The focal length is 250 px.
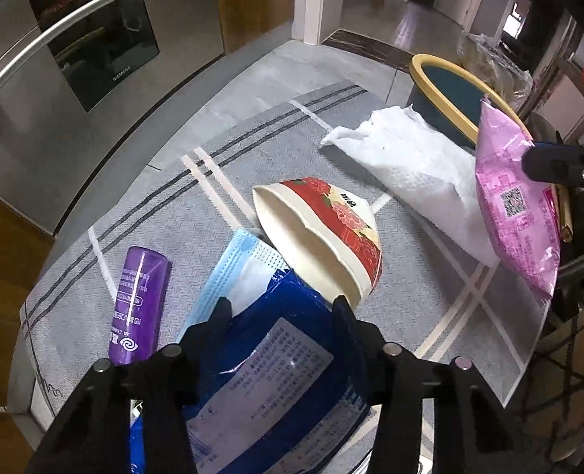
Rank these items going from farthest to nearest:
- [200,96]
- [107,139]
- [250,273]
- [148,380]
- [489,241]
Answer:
[200,96] → [107,139] → [489,241] → [250,273] → [148,380]

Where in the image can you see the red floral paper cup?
[323, 229]

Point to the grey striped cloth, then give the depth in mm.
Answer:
(171,221), 187 mm

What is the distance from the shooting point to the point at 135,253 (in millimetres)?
146

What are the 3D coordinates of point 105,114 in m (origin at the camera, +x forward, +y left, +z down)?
(0.312, 0.333, -0.226)

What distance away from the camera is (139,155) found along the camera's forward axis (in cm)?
45.5

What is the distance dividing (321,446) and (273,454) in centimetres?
2.7

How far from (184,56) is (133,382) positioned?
60.1 cm

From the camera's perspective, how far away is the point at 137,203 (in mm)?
191

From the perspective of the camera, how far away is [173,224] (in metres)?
0.186

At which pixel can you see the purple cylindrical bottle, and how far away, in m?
[139,305], 0.135 m

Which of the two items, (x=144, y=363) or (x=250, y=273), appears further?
(x=250, y=273)

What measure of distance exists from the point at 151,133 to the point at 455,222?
575mm

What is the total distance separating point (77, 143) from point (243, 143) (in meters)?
0.336

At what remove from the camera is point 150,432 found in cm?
3.9

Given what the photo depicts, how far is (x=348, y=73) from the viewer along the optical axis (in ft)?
2.203

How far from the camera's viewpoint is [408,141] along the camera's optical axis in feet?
0.752

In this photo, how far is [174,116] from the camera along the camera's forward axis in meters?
0.496

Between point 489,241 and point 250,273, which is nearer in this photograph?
point 250,273

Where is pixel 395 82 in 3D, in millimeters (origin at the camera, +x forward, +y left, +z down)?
(680, -366, -537)

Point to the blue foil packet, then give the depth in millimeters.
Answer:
[275,365], 112 millimeters
